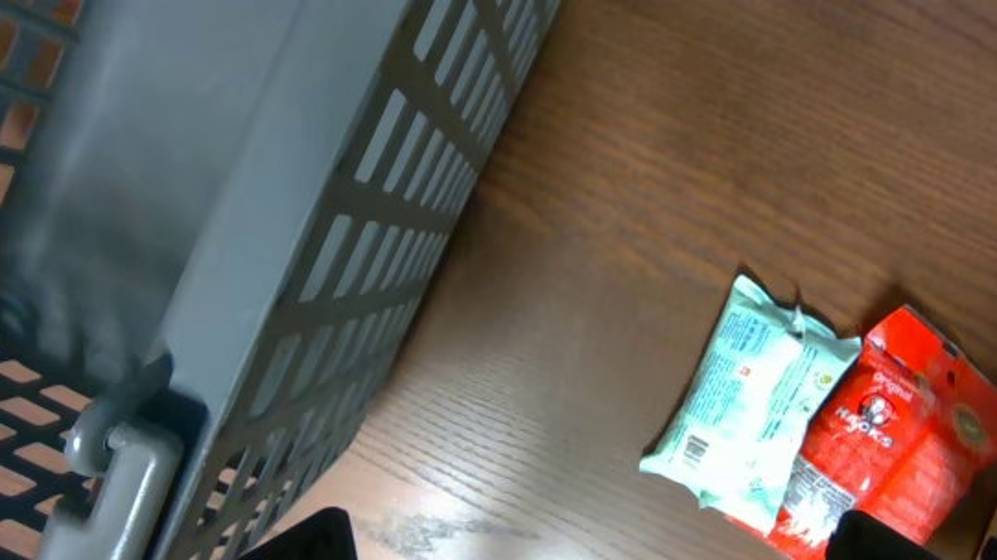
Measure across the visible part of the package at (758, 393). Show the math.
Actual span ≈ 13.0 cm
Endpoints: (701, 504), (801, 311)
Span in pixels = sqrt((801 - 701)^2 + (504 - 311)^2) = 217 px
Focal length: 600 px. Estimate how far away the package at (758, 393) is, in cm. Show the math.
Depth = focal length * actual span / span in pixels = 600 * 13.0 / 217 = 35.9 cm
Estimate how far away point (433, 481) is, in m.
0.38
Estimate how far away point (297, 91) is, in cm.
9.7
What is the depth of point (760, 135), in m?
0.36
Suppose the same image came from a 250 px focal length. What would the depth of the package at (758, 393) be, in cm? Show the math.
Depth = focal length * actual span / span in pixels = 250 * 13.0 / 217 = 15.0 cm
